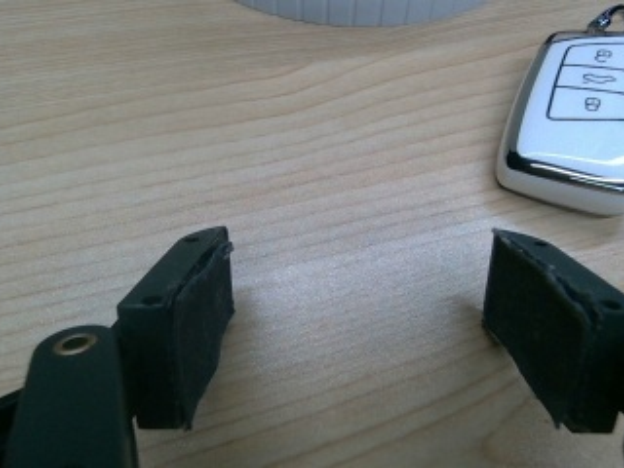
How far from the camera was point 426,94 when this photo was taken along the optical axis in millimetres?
144

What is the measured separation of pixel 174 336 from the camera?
0.064m

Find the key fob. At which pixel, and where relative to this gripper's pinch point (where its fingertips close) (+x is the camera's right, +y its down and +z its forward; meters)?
(591, 117), offset (0.066, -0.040, 0.001)

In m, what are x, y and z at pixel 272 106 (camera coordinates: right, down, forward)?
(-0.013, -0.043, 0.142)

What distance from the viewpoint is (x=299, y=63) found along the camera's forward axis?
0.153 m

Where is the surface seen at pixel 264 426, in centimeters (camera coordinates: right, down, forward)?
(-1.0, 4.2, 9.3)

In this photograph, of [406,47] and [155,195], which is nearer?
[155,195]

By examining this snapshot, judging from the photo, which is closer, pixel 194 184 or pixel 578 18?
pixel 194 184

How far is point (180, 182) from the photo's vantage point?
0.127 m

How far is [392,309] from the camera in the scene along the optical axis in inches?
4.17

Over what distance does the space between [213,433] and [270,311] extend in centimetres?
3.0

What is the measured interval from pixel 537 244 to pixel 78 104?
14.5 cm

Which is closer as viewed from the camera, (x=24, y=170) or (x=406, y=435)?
(x=406, y=435)

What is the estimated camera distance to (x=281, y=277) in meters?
0.111

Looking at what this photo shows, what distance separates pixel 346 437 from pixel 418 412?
17mm

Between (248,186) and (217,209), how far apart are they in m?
0.012

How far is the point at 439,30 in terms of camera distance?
6.38 inches

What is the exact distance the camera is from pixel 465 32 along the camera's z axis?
161mm
